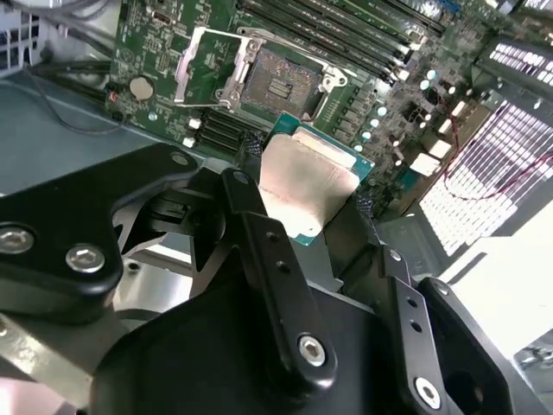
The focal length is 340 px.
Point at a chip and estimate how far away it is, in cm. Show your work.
Position in the image: (281, 86)
Endpoints: (250, 74), (308, 98)
Span in the image = √((308 − 250)² + (98 − 74)²) = 63 px
True span ≈ 5.5 cm
Depth = focal length × true span / span in the image = 340 × 5.5 / 63 = 29.7 cm
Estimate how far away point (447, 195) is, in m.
0.298
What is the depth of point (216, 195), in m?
0.105
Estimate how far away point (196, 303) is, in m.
0.067
